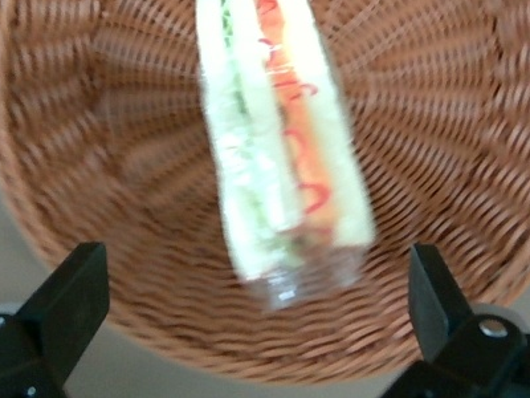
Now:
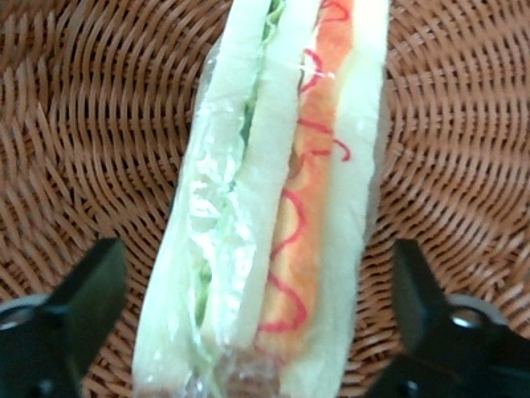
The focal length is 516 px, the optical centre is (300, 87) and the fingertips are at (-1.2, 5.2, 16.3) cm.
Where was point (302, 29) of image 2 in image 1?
[250, 28]
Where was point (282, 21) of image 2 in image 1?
[235, 30]
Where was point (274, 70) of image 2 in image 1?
[244, 63]
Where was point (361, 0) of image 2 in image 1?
out of view
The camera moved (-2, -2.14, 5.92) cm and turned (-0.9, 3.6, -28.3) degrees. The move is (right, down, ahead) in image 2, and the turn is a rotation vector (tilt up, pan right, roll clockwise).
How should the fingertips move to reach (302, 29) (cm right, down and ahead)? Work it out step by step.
Match in image 1: (250, 28)
Lens distortion: small
With the camera's turn undone = (250, 28) rotated by (0.9, -3.6, 28.3) degrees = (255, -5)
Shift in x = 255 - 302 = -47 px
Pixels from centre = 255 - 300 = -45 px
Depth = (focal length * move right - pixels from centre * move ahead) / shift = (516 * (-2) - (-45) * 5.92) / (-47) = (-1032 - (-266.4)) / (-47) = -765.6 / (-47) = 16.3 cm
Right of the camera = (x - centre x) * depth / focal length = (302 - 300) * 16.3 / 516 = 0.1 cm
Down from the camera = (y - centre y) * depth / focal length = (29 - 87) * 16.3 / 516 = -1.8 cm
Offset = (right, down, depth) - fingertips = (0.1, -1.8, 16.3) - (-1.2, 5.2, 16.3) = (1.3, -7.0, 0.0) cm
If I closed now, would that point be between the fingertips? no
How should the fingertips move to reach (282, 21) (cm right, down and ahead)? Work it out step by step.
Match in image 1: (235, 30)
Lens distortion: small
With the camera's turn undone = (235, 30) rotated by (0.9, -3.6, 28.3) degrees = (240, -11)
Shift in x = 240 - 282 = -42 px
Pixels from centre = 240 - 300 = -60 px
Depth = (focal length * move right - pixels from centre * move ahead) / shift = (516 * (-2) - (-60) * 5.92) / (-42) = (-1032 - (-355.2)) / (-42) = -676.8 / (-42) = 16.1 cm
Right of the camera = (x - centre x) * depth / focal length = (282 - 300) * 16.1 / 516 = -0.6 cm
Down from the camera = (y - centre y) * depth / focal length = (21 - 87) * 16.1 / 516 = -2.1 cm
Offset = (right, down, depth) - fingertips = (-0.6, -2.1, 16.1) - (-1.2, 5.2, 16.3) = (0.6, -7.3, -0.2) cm
If I closed now, would that point be between the fingertips? no
